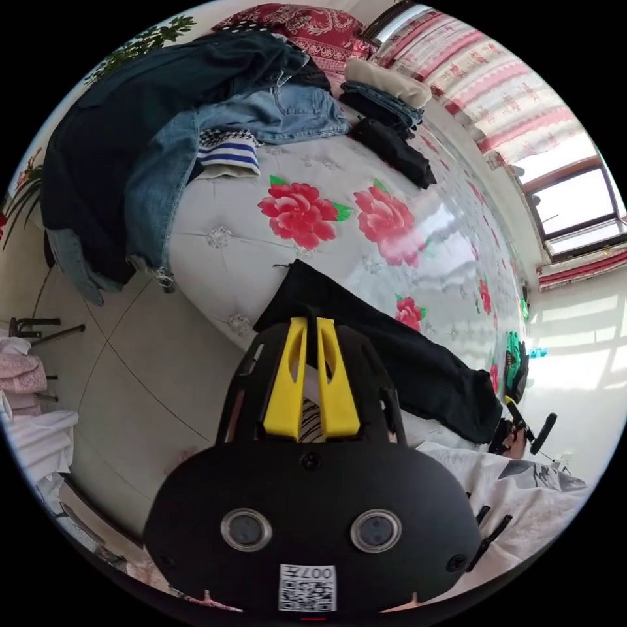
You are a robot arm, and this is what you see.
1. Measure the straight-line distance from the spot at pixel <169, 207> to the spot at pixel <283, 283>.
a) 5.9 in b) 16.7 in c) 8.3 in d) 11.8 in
c
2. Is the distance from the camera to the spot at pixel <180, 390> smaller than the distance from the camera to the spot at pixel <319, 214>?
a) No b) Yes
a
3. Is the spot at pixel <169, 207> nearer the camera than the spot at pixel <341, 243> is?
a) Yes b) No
a
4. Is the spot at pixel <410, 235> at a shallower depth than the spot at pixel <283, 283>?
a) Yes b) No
b
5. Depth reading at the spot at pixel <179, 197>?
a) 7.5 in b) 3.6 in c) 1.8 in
a
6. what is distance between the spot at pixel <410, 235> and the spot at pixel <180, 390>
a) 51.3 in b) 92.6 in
a
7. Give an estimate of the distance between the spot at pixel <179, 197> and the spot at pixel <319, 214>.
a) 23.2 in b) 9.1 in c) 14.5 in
b
